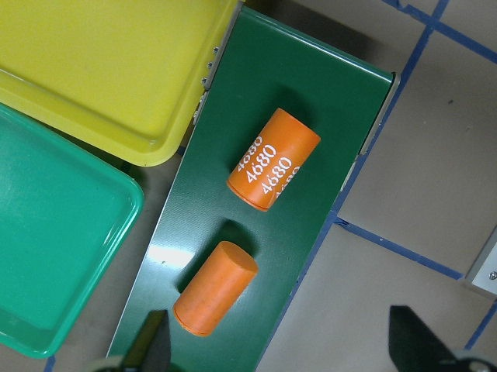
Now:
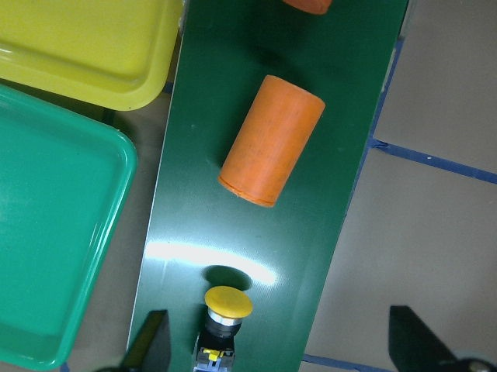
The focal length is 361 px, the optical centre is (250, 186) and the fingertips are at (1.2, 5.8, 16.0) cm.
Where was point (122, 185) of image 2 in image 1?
[128, 221]
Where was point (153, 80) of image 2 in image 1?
[168, 147]
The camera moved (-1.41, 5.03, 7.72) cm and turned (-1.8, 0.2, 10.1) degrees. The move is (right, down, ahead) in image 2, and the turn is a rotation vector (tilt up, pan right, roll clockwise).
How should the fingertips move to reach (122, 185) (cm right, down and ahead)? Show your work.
Match in image 1: (128, 221)
Lens distortion: small
With the camera's turn undone = (128, 221) rotated by (1.8, -0.2, -10.1) degrees = (134, 231)
Parallax in y = 231 − 185 = 46 px
Pixels from centre = 231 − 186 = 45 px
Depth = (focal length × move down − pixels from centre × move ahead) / parallax = (361 × 5.03 − 45 × 7.72) / 46 = (1815.83 − 347.4) / 46 = 1468.43 / 46 = 31.9 cm
Right of the camera = (x − centre x) × depth / focal length = (122 − 250) × 31.9 / 361 = -11.3 cm
Down from the camera = (y − centre y) × depth / focal length = (185 − 186) × 31.9 / 361 = -0.1 cm
From the fingertips = (right, down, depth) − fingertips = (-11.3, -0.1, 31.9) − (1.2, 5.8, 16.0) = (-12.5, -5.9, 15.9) cm
If I closed now, would that point be between the fingertips? no
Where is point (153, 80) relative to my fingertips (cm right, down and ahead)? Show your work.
Match in image 1: (168, 147)
Lens distortion: small
With the camera's turn undone = (168, 147) rotated by (1.8, -0.2, -10.1) degrees = (160, 151)
Parallax in y = 151 − 80 = 71 px
Pixels from centre = 151 − 186 = -35 px
Depth = (focal length × move down − pixels from centre × move ahead) / parallax = (361 × 5.03 − (-35) × 7.72) / 71 = (1815.83 − (-270.2)) / 71 = 2086.03 / 71 = 29.4 cm
Right of the camera = (x − centre x) × depth / focal length = (153 − 250) × 29.4 / 361 = -7.9 cm
Down from the camera = (y − centre y) × depth / focal length = (80 − 186) × 29.4 / 361 = -8.6 cm
From the fingertips = (right, down, depth) − fingertips = (-7.9, -8.6, 29.4) − (1.2, 5.8, 16.0) = (-9.1, -14.4, 13.4) cm
If I closed now, would that point be between the fingertips? no
